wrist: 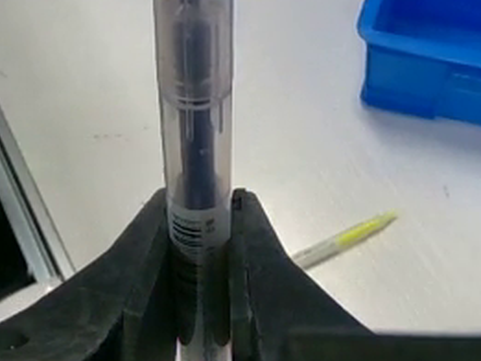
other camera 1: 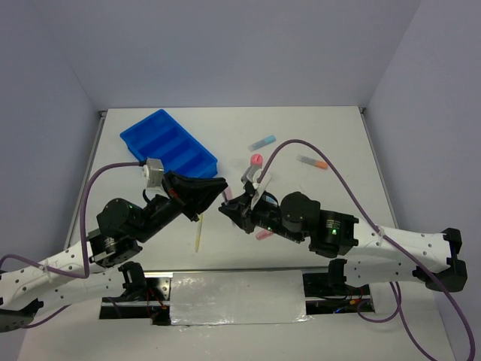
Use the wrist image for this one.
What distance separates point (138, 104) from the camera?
54.2 centimetres

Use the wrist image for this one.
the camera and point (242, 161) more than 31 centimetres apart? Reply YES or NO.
YES

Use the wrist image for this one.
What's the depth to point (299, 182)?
49.8 centimetres

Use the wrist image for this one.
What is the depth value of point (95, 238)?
49.5 centimetres

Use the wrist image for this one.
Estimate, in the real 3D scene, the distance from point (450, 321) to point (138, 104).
26.6 centimetres

